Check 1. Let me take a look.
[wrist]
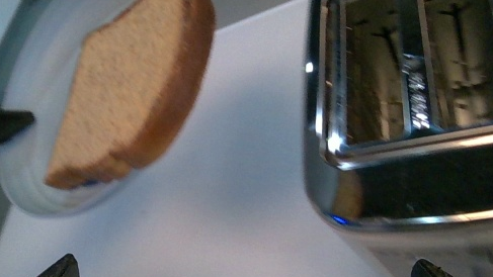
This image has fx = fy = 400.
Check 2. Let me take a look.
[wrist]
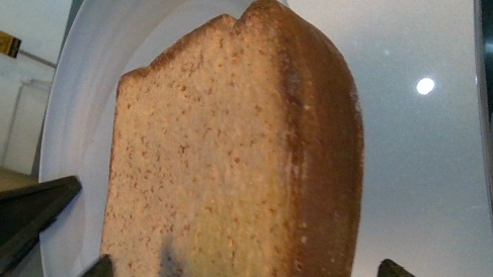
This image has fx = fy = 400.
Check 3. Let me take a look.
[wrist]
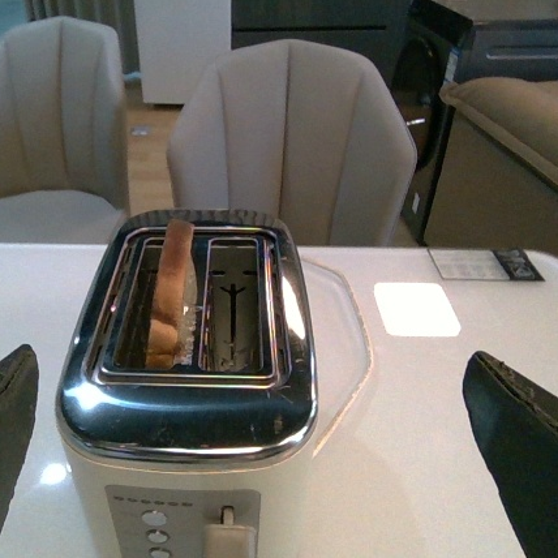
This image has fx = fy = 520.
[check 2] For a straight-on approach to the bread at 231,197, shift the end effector 3 mm to the left and 21 mm up.
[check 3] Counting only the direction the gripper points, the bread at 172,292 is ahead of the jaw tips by 197 mm.
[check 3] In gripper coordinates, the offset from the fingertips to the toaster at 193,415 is 16 mm to the left, 146 mm down and 121 mm forward.
